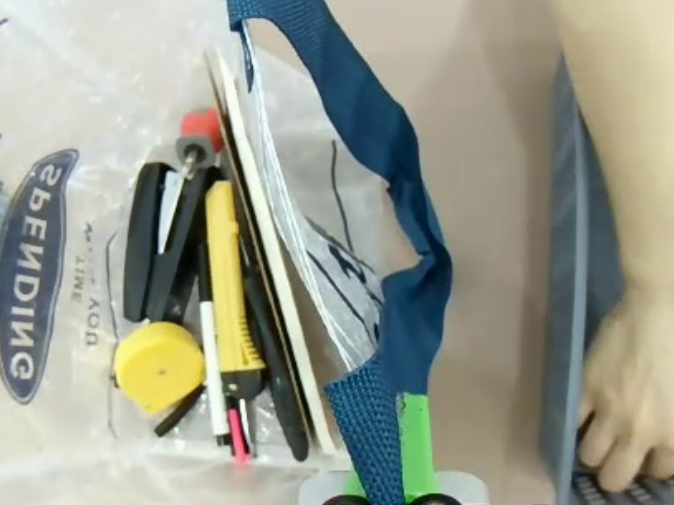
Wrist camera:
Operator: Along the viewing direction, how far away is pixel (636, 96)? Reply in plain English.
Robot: The distance from the camera to pixel (636, 96) is 9.3 inches.
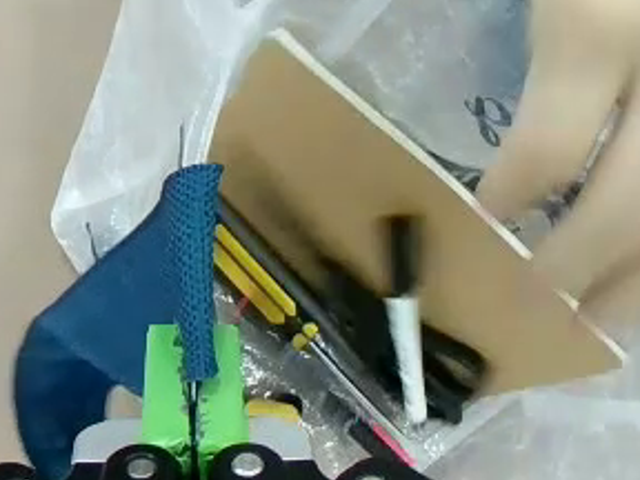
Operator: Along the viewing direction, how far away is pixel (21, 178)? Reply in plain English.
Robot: The distance from the camera to pixel (21, 178) is 16.1 inches.
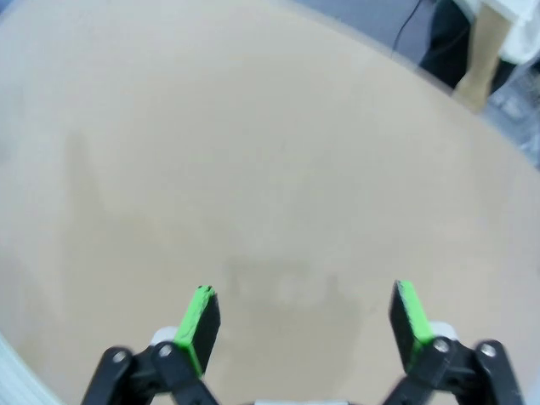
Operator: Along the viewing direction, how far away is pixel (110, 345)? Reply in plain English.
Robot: The distance from the camera to pixel (110, 345) is 10.2 inches.
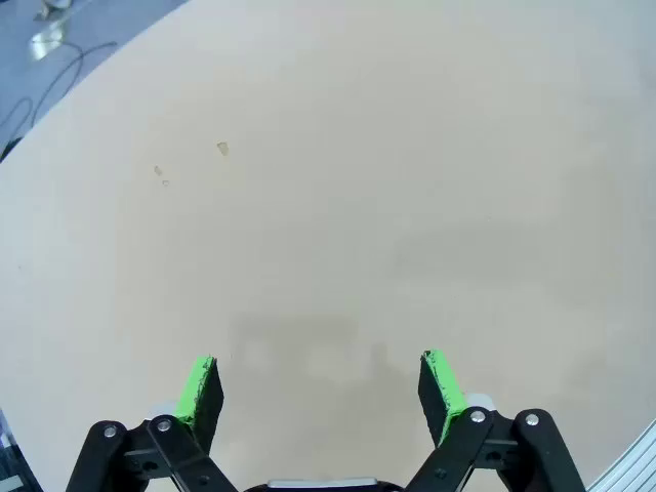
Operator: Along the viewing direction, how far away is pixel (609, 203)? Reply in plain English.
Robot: The distance from the camera to pixel (609, 203) is 9.6 inches.
